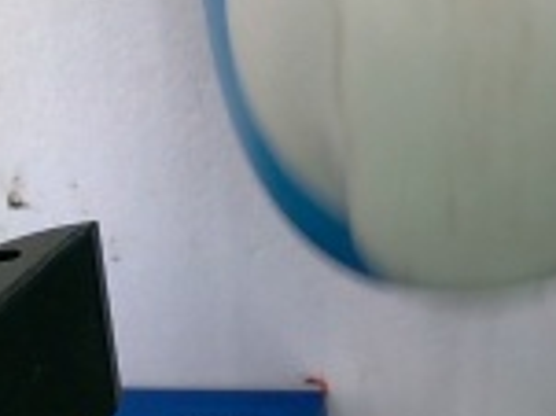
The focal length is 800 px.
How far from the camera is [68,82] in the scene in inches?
12.03

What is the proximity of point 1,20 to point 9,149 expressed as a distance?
0.047m

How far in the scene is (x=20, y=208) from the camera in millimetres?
324

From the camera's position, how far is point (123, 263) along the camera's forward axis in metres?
0.321

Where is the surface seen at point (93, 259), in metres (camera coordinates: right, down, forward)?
(-0.022, 0.006, 0.101)

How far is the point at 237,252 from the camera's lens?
12.19 inches

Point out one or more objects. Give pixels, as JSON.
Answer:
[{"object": "round white cap", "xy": [469, 31]}]

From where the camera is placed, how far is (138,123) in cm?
30.4

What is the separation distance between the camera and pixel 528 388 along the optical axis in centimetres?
30.0

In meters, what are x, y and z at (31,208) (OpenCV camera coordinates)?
(-0.091, 0.000, 0.323)

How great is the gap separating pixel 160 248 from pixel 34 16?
0.093m

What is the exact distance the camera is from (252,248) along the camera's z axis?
0.308 meters

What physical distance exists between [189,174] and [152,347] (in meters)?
0.074

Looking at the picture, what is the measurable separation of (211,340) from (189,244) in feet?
0.132

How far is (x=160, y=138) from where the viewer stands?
0.995 feet
